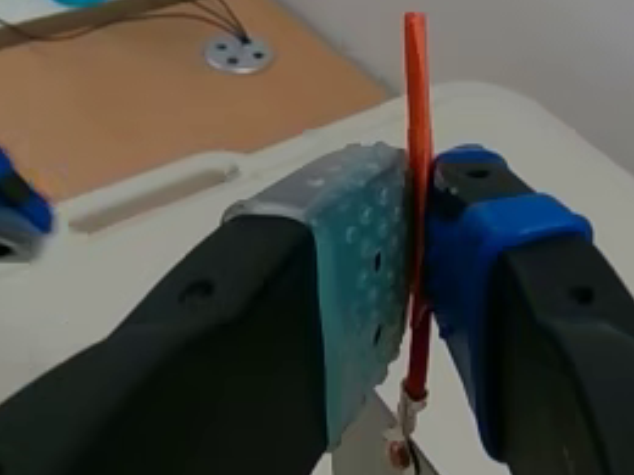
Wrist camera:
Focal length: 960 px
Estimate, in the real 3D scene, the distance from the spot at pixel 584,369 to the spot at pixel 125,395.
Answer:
The distance is about 3.6 centimetres.
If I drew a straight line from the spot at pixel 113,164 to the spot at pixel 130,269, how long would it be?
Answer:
It's about 40.9 centimetres.
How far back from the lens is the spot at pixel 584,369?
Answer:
Approximately 7.7 centimetres.
